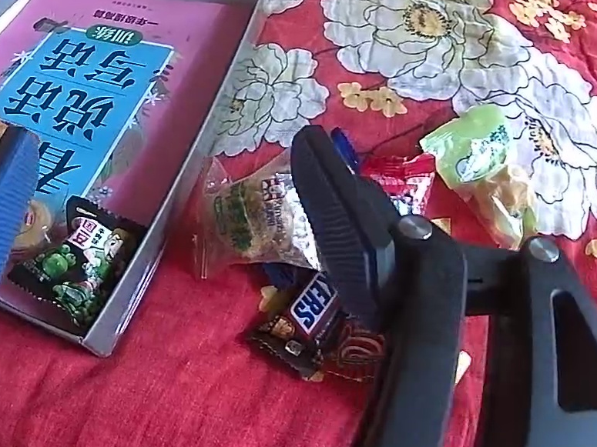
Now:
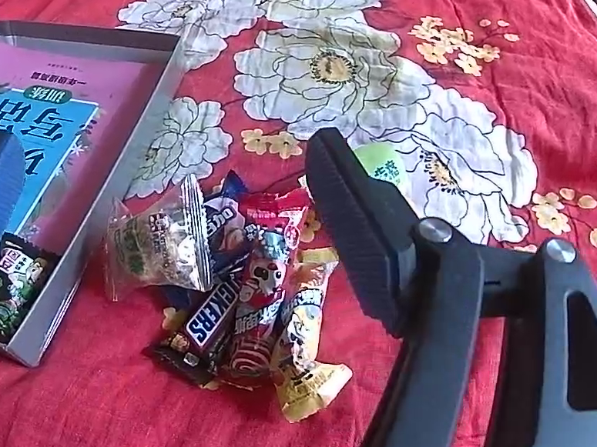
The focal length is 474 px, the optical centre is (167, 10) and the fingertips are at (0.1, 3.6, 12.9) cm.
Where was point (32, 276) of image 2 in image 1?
[111, 251]
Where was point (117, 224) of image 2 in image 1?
[216, 189]
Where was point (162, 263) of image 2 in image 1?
[275, 237]
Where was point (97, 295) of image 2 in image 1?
[182, 271]
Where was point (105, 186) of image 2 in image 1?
[195, 143]
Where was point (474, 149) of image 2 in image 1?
[574, 119]
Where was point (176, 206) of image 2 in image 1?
[289, 169]
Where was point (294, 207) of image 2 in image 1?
[422, 173]
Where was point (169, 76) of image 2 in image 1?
[256, 18]
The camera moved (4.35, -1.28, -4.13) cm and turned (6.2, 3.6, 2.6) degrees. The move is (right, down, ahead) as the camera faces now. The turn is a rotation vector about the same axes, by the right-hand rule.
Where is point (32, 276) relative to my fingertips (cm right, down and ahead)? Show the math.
In image 1: (111, 251)
Lens distortion: too large to triangulate
Estimated depth ≈ 23.4 cm
Right of the camera ≈ -7.8 cm
Down from the camera ≈ 15.3 cm
Offset = (right, down, depth) − fingertips = (-7.8, 15.3, 23.4) − (0.1, 3.6, 12.9) = (-7.9, 11.7, 10.5) cm
Between the fingers? no
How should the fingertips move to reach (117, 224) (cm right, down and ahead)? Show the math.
In image 1: (216, 189)
Lens distortion: too large to triangulate
Estimated depth ≈ 25.0 cm
Right of the camera ≈ -2.9 cm
Down from the camera ≈ 12.2 cm
Offset = (right, down, depth) − fingertips = (-2.9, 12.2, 25.0) − (0.1, 3.6, 12.9) = (-3.0, 8.6, 12.1) cm
Between the fingers? no
